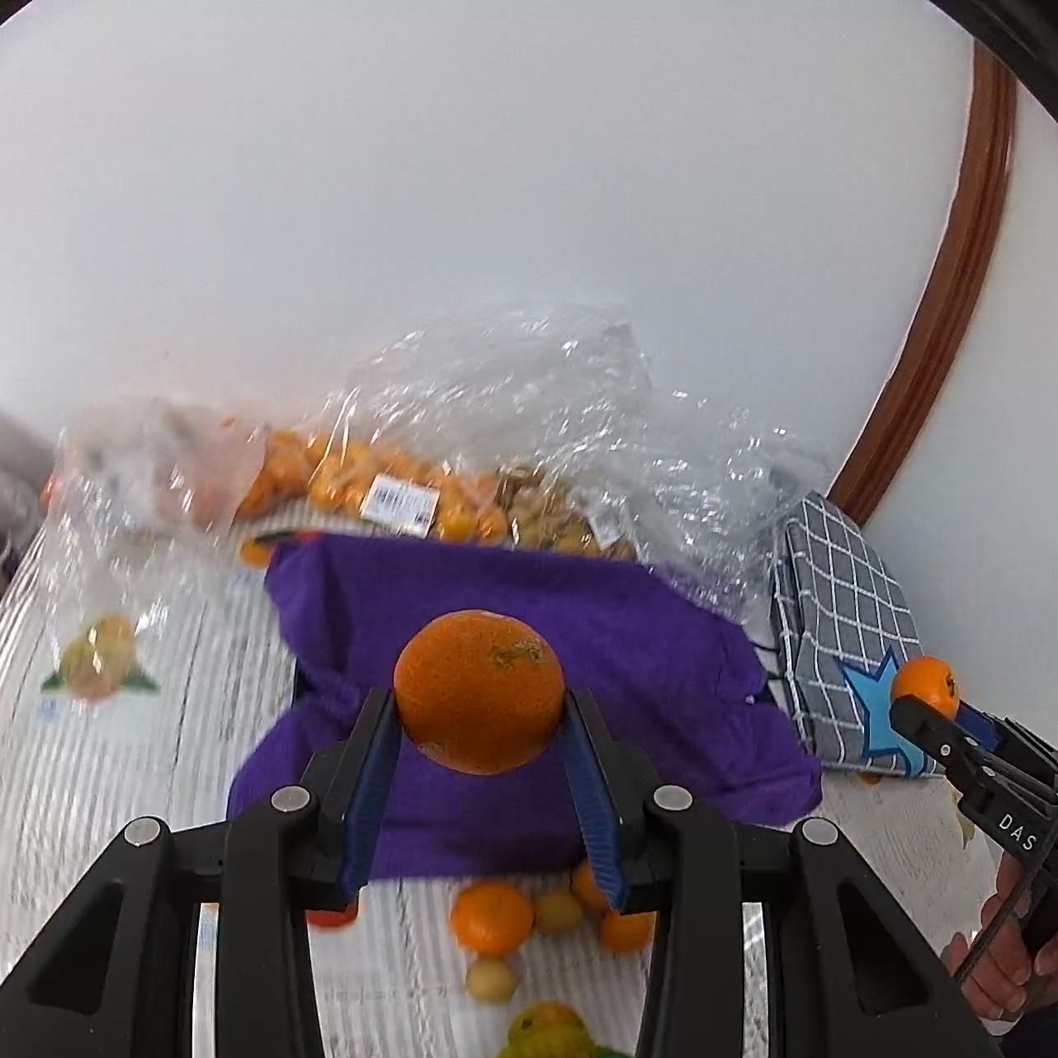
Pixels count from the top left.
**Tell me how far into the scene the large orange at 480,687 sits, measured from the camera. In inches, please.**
Approximately 4.1 in

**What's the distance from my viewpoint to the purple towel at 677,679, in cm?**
Approximately 36.2 cm

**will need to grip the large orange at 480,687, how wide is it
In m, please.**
Approximately 0.038 m

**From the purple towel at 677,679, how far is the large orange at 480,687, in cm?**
Approximately 30.4 cm

